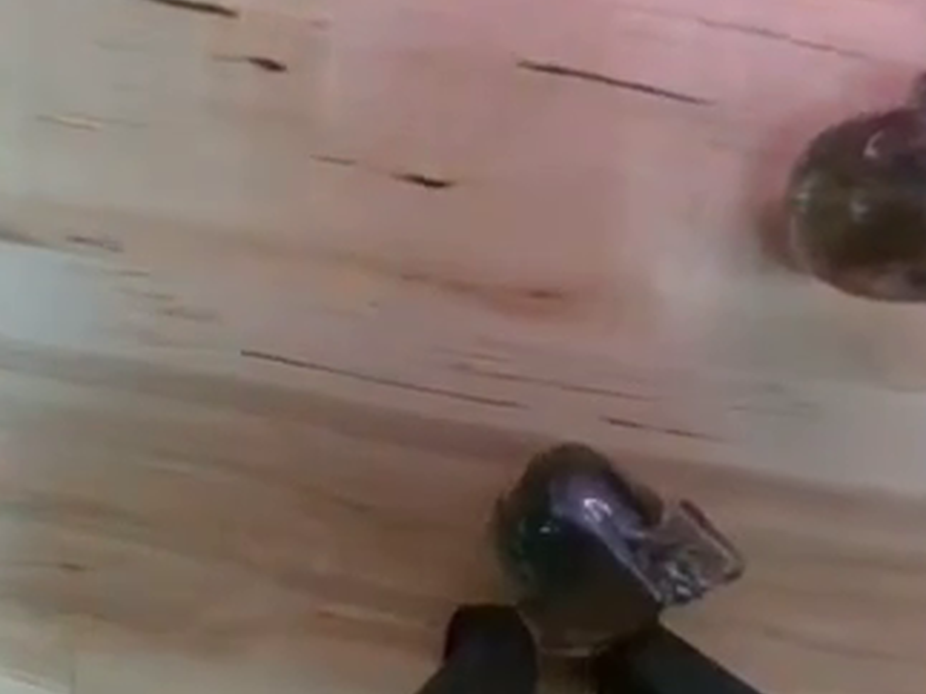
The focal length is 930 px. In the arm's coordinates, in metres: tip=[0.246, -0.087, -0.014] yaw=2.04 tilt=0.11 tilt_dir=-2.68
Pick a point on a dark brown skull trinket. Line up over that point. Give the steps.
Dark brown skull trinket: at (600, 546)
Where the gripper would land: (577, 645)
Error right in the image ≈ 0.002 m
Error up in the image ≈ 0.015 m
Image right, in the arm's axes = (cos(yaw), sin(yaw)) = (cos(2.04), sin(2.04)) = (-0.452, 0.892)
Image up, in the arm's axes = (-sin(yaw), cos(yaw)) = (-0.892, -0.452)
Move = error right × image right + error up × image up = 0.002 × (-0.452, 0.892) + 0.015 × (-0.892, -0.452) = (-0.014, -0.005) m
Goal = tip + move = (0.246, -0.087) + (-0.014, -0.005) = (0.232, -0.092) m
Length of the move = √((-0.014)² + (-0.005)²) = 0.015 m
Already lined up (within 0.02 m)? 0.015 < 0.02, so yes
